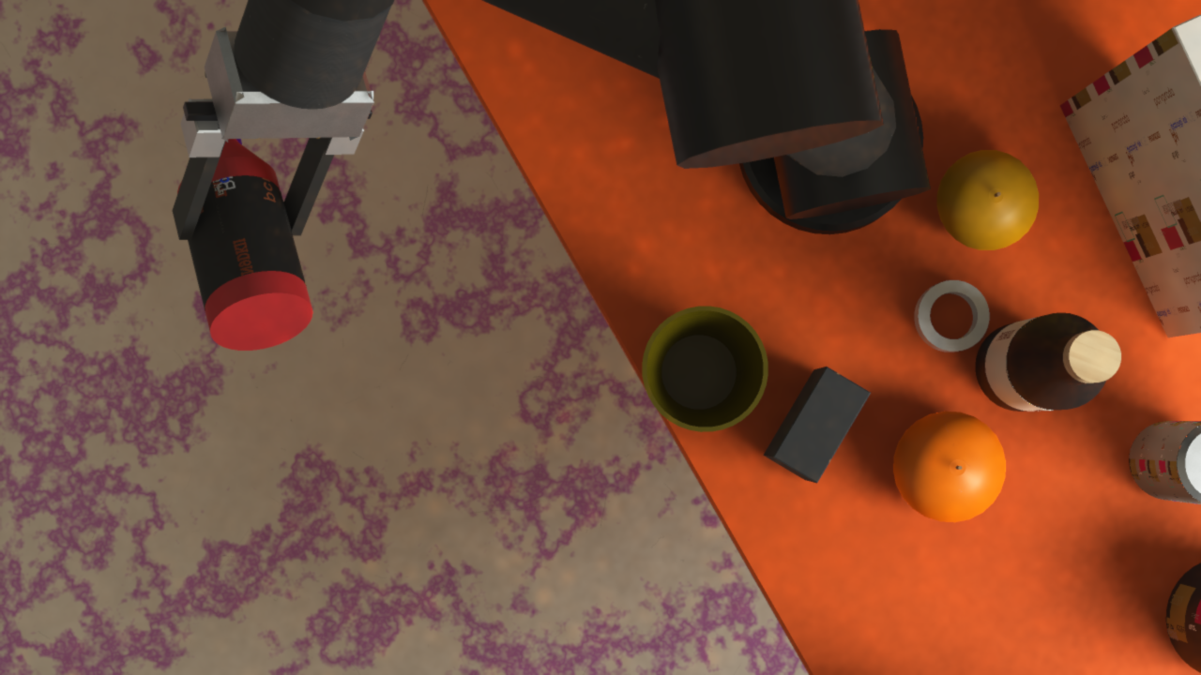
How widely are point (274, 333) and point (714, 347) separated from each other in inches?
13.61

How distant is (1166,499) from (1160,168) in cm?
24.3

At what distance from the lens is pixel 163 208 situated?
7.982ft

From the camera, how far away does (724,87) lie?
3.144 ft

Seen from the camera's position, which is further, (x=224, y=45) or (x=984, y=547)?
(x=984, y=547)

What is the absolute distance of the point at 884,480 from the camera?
151.9 centimetres

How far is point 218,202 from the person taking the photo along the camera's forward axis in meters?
1.29

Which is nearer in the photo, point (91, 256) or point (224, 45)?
point (224, 45)

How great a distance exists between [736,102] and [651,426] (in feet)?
4.86

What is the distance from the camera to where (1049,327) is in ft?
4.48

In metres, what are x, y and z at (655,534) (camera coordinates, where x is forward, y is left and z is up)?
(2.420, -0.059, -0.212)

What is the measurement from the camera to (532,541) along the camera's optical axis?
2.42 metres

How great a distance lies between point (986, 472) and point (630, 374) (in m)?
1.00

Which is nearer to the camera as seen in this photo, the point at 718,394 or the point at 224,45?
the point at 224,45

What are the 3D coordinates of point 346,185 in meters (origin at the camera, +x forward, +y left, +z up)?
(2.434, 0.274, 0.165)

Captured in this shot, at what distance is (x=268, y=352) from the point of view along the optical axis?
2427 millimetres

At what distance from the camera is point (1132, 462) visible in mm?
1503

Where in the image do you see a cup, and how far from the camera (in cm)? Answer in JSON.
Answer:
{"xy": [705, 368], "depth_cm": 151.7}
